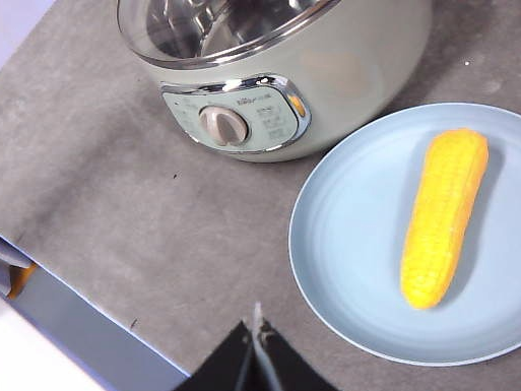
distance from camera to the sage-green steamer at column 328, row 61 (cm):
31.7
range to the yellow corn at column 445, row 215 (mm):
299
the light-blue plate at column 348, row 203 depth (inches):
14.7
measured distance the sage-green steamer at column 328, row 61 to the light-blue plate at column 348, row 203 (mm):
112
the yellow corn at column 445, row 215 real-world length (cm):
13.2
